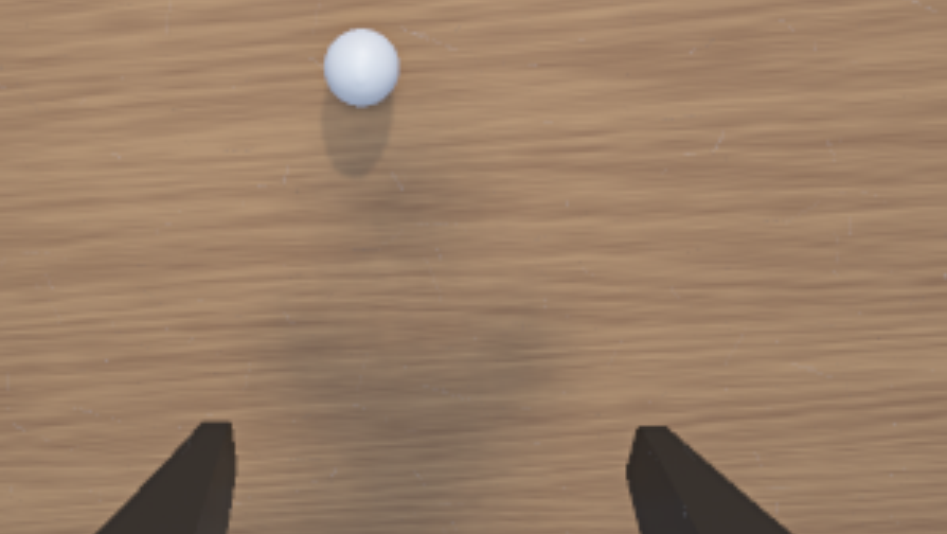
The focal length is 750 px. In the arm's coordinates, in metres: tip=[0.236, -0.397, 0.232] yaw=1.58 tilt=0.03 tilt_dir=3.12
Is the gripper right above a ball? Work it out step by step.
Ball: at (360, 68)
Spot straight below the gripper: (402, 83)
Error right in the image: about -0.015 m
Error up in the image: about 0.014 m
Image right, in the arm's axes = (cos(yaw), sin(yaw)) = (cos(1.58), sin(1.58)) = (-0.009, 1.000)
Image up, in the arm's axes = (-sin(yaw), cos(yaw)) = (-1.000, -0.009)
Move = error right * image right + error up * image up = -0.015 * (-0.009, 1.000) + 0.014 * (-1.000, -0.009) = (-0.014, -0.015) m
Goal = tip + move = (0.236, -0.397) + (-0.014, -0.015) = (0.222, -0.412) m
Distance to move = sqrt((-0.014)^2 + (-0.015)^2) = 0.021 m
Lined up (within 0.02 m)? 0.021 >= 0.02, so no
